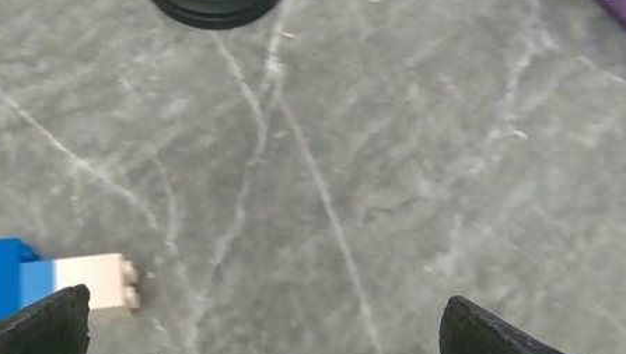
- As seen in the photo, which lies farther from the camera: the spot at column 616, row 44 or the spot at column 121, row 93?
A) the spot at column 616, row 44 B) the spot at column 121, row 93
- A)
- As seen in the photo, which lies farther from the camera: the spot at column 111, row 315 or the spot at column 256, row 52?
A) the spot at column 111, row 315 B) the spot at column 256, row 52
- B)
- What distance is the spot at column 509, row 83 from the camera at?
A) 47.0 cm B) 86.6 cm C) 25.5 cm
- A)
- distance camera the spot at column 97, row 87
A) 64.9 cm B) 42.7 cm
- B)
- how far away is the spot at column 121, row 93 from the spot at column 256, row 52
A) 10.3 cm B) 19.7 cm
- A)
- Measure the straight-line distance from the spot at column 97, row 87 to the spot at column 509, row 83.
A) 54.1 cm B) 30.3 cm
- B)
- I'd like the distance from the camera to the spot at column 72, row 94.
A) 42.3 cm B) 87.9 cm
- A)
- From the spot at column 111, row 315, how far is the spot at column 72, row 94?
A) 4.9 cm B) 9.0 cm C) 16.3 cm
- C)
